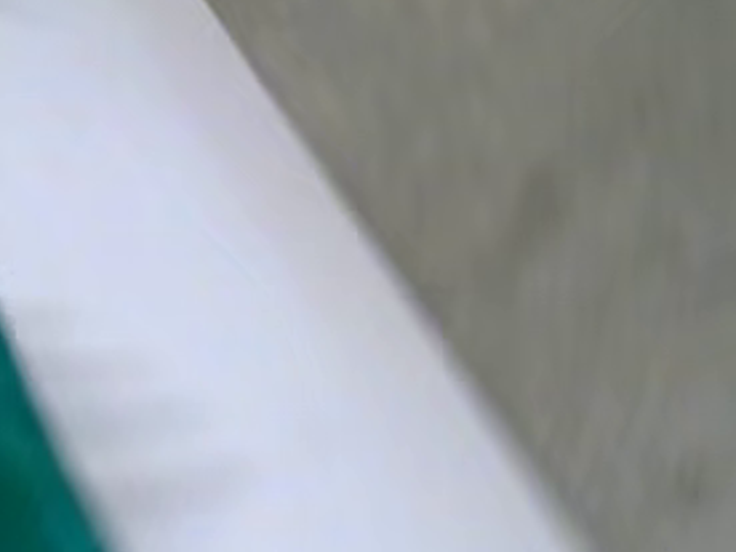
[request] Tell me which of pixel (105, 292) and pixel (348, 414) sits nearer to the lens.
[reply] pixel (105, 292)
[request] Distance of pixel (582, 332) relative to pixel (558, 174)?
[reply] 98 millimetres
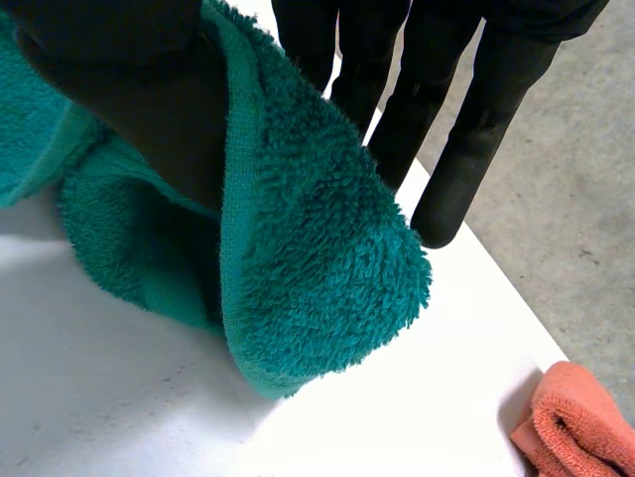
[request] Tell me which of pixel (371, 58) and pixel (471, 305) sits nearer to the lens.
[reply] pixel (371, 58)
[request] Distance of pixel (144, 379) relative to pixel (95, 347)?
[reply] 19 millimetres
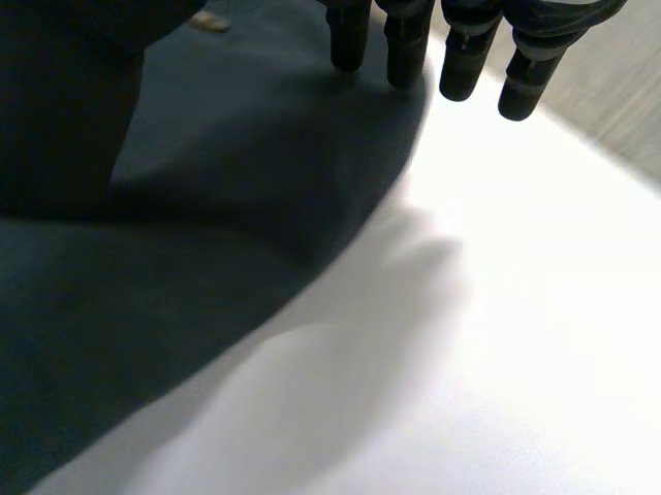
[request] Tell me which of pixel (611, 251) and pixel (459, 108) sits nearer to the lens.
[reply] pixel (611, 251)
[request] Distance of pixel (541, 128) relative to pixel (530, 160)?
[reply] 145 millimetres
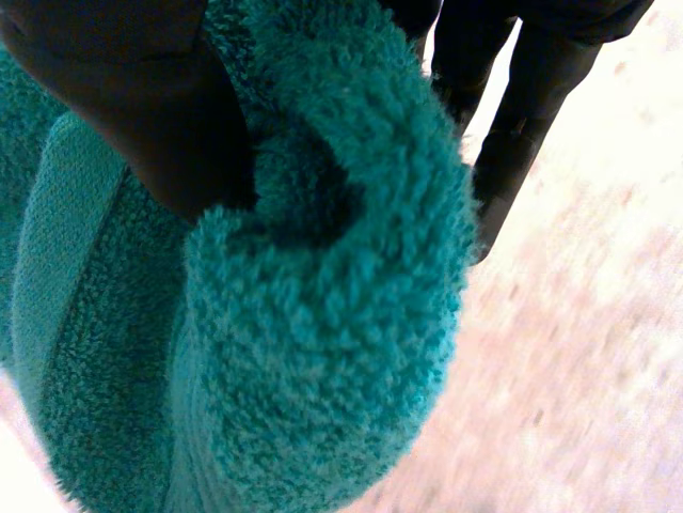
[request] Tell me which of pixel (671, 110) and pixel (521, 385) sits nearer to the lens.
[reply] pixel (521, 385)
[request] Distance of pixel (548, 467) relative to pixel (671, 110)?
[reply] 519 millimetres
